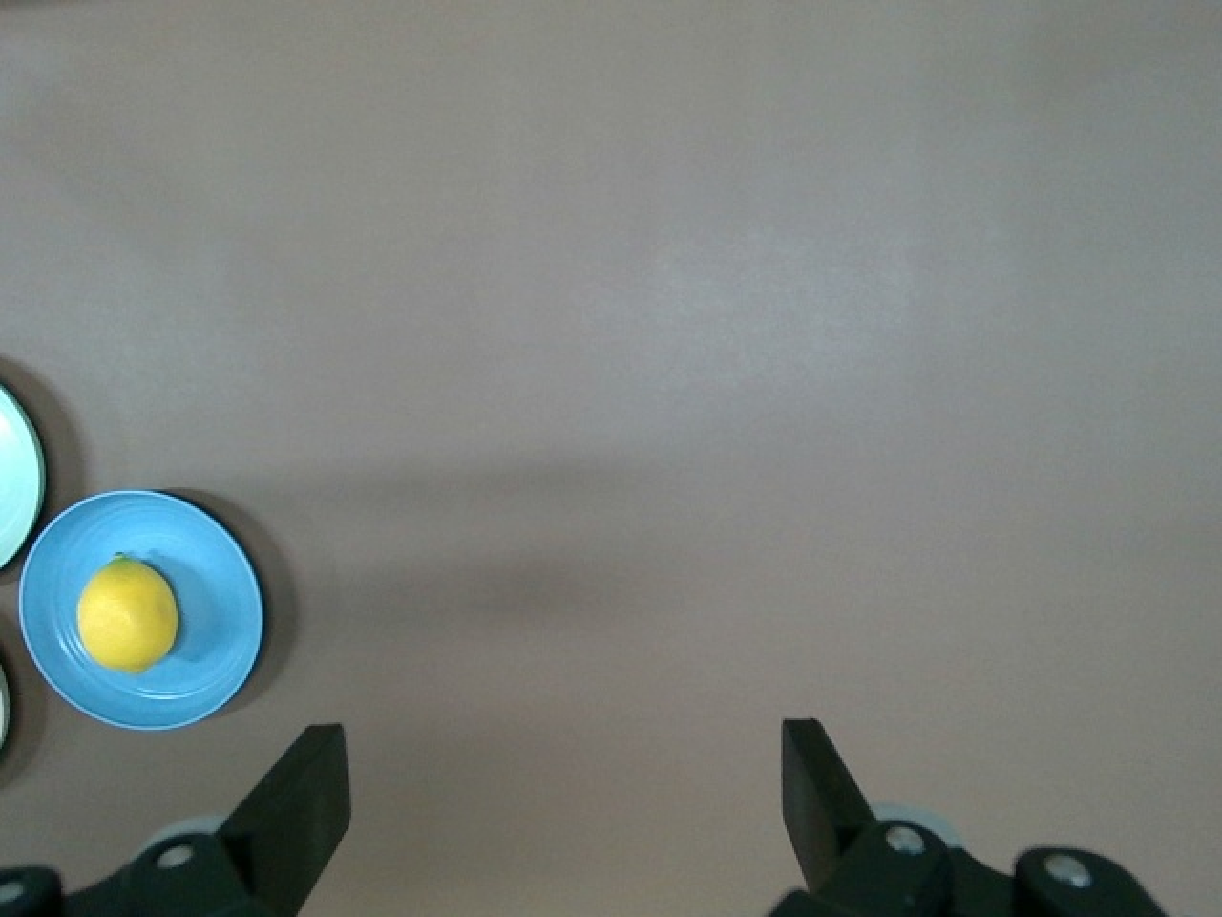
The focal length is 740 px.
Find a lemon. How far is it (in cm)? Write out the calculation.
Location: (128, 618)
Endpoints: (90, 580), (165, 655)
Apparent size = √((165 − 90)² + (655 − 580)²) = 106 px
Real size ≈ 8.0 cm
Depth = focal length × real size / apparent size = 740 × 8.0 / 106 = 55.8 cm
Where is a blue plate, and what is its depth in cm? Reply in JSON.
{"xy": [214, 574], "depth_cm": 60.2}
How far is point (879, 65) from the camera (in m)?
0.550
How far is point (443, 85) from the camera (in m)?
0.564
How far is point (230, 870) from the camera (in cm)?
10.1
